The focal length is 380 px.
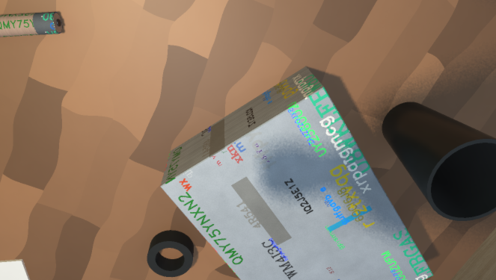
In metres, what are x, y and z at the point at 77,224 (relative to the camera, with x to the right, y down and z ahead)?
(-0.187, 0.093, 0.417)

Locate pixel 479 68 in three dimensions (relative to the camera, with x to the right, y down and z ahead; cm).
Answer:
(22.1, -6.9, 37.2)

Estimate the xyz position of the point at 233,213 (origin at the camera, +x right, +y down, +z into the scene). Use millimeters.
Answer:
(-13, 65, 339)

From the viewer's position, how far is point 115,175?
39.5 centimetres

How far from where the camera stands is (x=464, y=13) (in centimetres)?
35.0

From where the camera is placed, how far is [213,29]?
34.1 centimetres

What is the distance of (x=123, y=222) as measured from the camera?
0.419 meters

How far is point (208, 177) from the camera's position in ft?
1.059

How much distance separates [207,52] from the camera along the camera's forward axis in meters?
0.349

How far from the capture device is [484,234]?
1.499ft

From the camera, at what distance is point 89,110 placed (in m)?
0.364

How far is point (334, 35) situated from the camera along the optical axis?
13.78 inches
